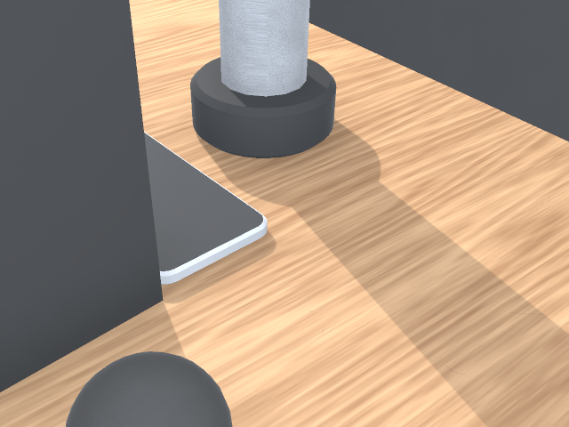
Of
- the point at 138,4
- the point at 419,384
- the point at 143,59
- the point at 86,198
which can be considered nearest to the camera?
the point at 86,198

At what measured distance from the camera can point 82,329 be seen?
0.290 meters

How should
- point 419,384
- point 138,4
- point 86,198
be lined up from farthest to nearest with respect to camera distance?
point 138,4 > point 419,384 > point 86,198

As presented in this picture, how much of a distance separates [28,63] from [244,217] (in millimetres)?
161

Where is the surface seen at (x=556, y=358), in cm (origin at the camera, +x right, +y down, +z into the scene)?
(11.9, 6.3, 29.4)

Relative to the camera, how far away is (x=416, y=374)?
0.936 feet

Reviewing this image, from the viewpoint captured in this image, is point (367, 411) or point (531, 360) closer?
point (367, 411)

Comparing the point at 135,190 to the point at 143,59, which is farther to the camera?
the point at 143,59

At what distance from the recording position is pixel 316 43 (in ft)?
1.901

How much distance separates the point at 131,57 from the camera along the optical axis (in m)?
0.246

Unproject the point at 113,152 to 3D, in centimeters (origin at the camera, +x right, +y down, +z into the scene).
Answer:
(-6.6, -2.3, 26.0)

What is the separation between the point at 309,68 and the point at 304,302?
191 mm

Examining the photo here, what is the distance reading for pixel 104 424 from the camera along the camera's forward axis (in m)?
0.203

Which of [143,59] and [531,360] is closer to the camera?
[531,360]

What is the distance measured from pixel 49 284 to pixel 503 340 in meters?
0.196

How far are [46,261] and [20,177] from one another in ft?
0.130

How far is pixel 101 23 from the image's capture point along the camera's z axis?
0.232m

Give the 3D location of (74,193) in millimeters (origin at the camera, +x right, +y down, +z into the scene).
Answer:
(-79, -8, 255)

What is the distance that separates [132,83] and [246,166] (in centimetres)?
16.9

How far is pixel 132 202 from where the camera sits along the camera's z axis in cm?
27.8

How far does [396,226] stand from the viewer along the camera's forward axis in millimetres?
370

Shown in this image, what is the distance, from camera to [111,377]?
214mm
